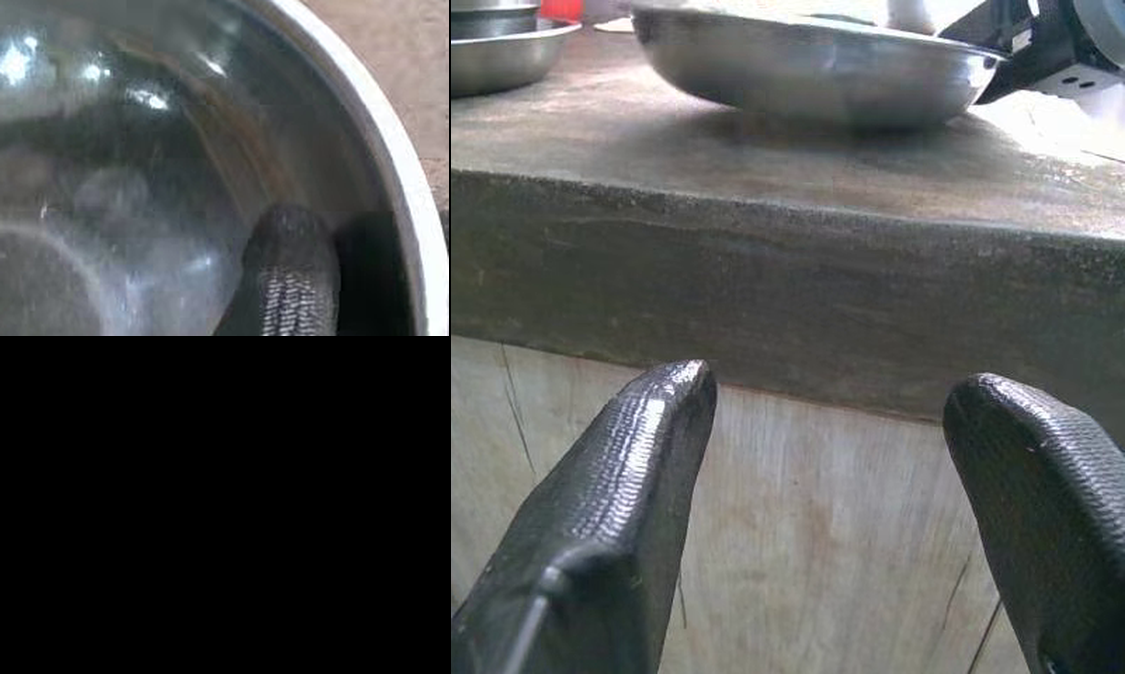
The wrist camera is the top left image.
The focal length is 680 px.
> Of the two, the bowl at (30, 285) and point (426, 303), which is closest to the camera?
Point (426, 303).
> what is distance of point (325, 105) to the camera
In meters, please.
Roughly 0.109 m.
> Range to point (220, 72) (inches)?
Roughly 5.2 in.
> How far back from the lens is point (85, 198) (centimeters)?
Roughly 14.6 cm.
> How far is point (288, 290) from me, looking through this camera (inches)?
Roughly 2.9 in.
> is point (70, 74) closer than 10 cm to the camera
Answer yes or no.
No.
